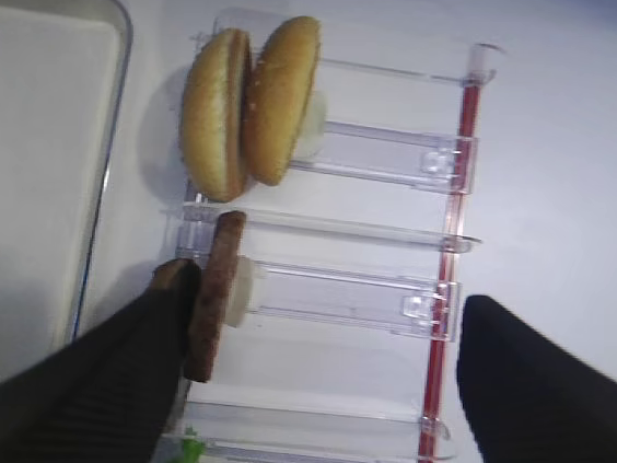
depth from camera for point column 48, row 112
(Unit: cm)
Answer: 35.4
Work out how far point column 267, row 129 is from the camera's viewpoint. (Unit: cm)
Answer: 27.6
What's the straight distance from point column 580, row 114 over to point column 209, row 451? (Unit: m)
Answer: 0.335
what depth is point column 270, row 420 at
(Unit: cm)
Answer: 34.9
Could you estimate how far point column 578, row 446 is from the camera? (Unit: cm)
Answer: 7.1
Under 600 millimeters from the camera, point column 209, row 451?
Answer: yep
